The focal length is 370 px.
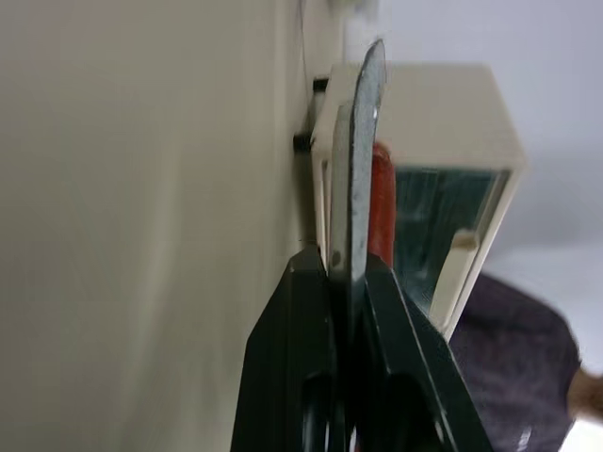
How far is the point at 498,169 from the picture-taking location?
0.880ft

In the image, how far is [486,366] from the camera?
2.812 ft

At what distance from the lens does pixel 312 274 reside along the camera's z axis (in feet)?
0.232

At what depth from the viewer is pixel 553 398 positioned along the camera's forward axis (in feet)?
2.826

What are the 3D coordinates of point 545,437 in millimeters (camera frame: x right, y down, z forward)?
(595, 511, 887)

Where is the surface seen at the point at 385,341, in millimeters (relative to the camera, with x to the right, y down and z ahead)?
(13, 18, 59)

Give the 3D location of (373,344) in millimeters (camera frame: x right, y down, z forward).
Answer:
(12, 19, 60)

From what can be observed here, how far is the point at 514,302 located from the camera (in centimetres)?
87.1

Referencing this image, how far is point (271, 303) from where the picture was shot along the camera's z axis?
68 millimetres

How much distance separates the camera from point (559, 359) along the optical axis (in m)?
0.855

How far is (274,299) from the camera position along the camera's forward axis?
6.9cm

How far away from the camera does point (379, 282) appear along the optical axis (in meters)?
0.069
